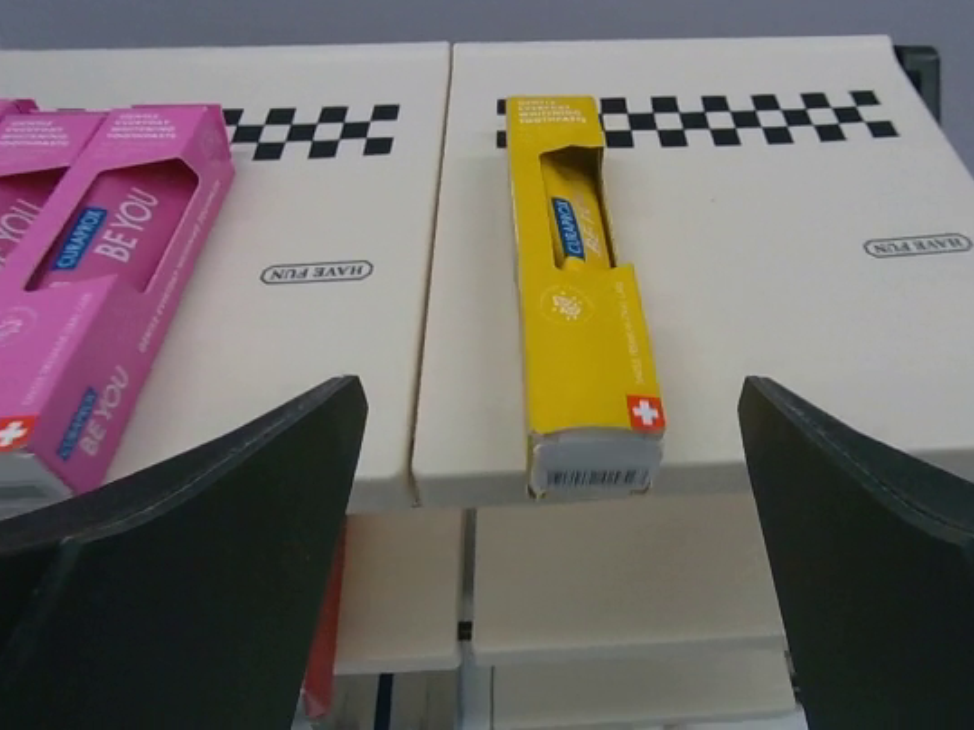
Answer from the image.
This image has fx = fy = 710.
Input: If the goal is to get the pink toothpaste carton at 85,295 farther from the photo's vertical midline, should I tap its right or left side?
Output: right
Input: To put the pink toothpaste carton at 85,295 at the image centre by turning the camera, should the camera turn left or right?
Output: left
